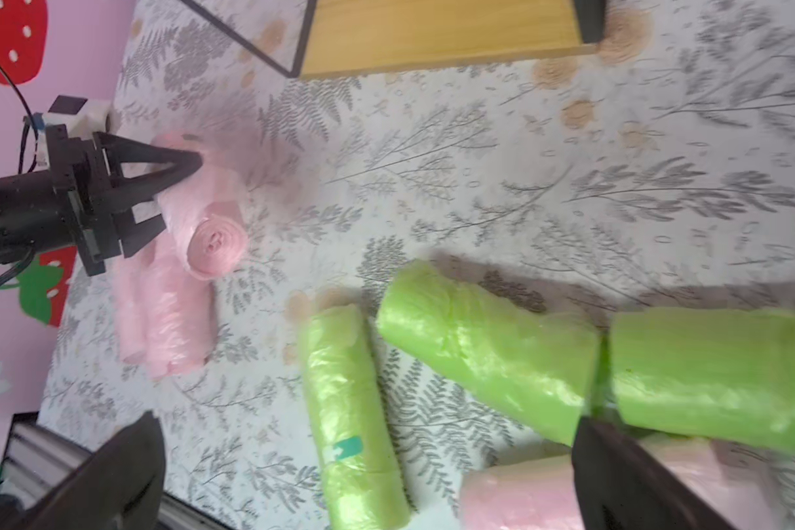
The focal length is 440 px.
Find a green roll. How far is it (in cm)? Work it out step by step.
Location: (522, 357)
Endpoints: (382, 302), (590, 388)
Size in pixels = √((590 − 382)² + (388 − 302)²) = 225 px
Physical size ≈ 12.8 cm
Depth = focal length × physical size / size in pixels = 440 × 12.8 / 225 = 25.0 cm
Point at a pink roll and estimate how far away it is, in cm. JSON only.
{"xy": [198, 204], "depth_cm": 33.4}
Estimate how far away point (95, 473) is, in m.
0.076
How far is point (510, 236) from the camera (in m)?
0.309
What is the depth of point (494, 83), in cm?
34.5
